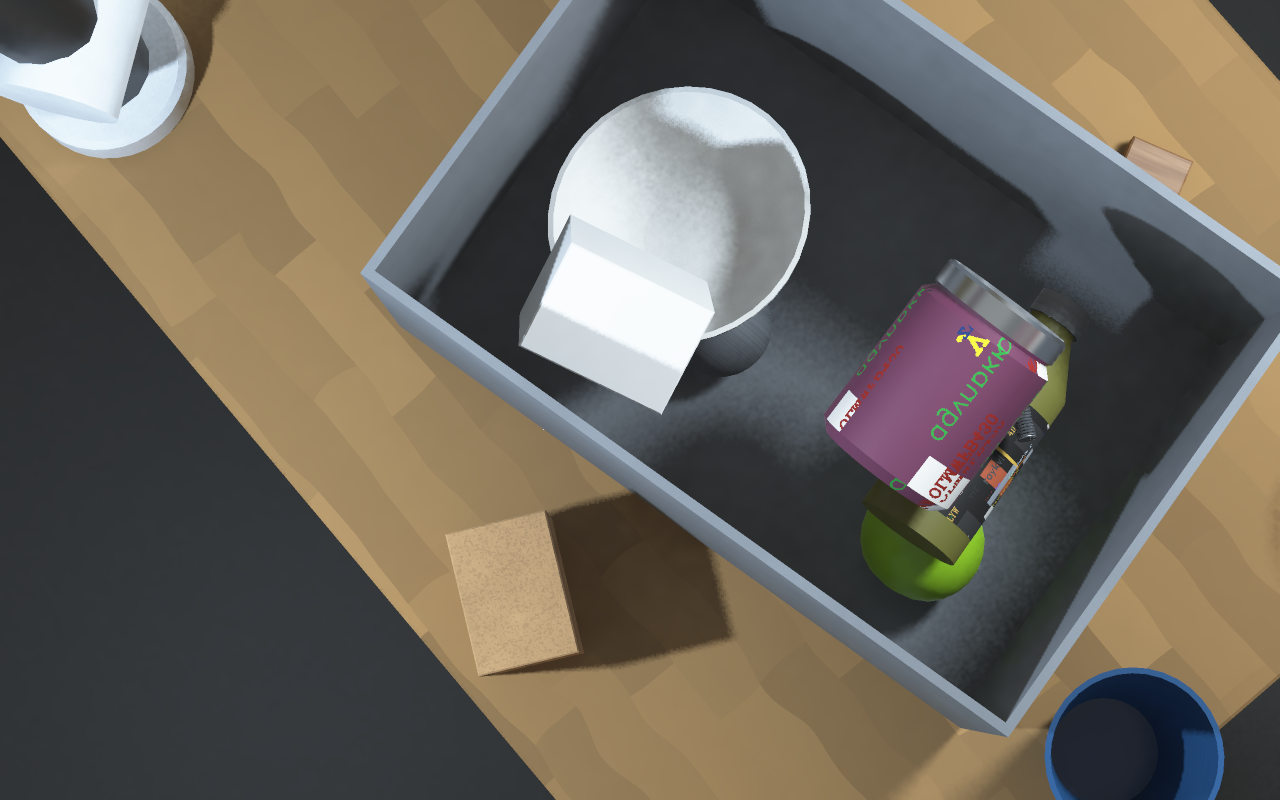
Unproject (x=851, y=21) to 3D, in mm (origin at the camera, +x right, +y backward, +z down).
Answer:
(108, -1509, -193)

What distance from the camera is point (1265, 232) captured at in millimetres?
1640

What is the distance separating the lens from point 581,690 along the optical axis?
1.619 m

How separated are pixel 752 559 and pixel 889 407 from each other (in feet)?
0.331

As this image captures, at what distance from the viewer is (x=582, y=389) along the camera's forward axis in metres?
1.631

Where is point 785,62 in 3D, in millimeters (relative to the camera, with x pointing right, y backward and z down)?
(81, -1647, -188)

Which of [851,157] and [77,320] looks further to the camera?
[77,320]

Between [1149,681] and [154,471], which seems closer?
[1149,681]

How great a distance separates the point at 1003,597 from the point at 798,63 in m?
0.317

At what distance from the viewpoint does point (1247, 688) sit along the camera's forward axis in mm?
1617

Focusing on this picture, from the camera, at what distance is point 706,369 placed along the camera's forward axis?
159.3 cm

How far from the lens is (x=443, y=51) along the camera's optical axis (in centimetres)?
165.2

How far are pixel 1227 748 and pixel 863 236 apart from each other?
900 millimetres

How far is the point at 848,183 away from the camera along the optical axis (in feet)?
5.383

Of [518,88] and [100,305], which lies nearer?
[518,88]

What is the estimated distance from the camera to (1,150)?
2.430 m

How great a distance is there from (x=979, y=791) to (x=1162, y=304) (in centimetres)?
28.6
